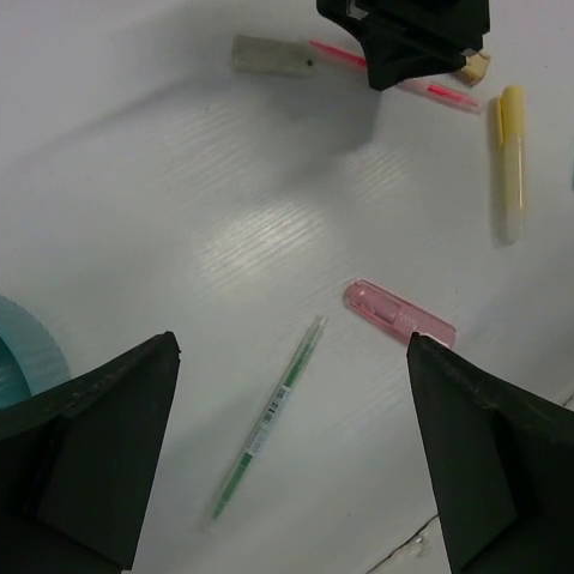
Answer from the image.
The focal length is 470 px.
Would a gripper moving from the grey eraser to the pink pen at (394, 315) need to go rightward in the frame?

Yes.

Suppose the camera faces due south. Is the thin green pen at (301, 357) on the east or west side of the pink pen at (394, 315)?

East.

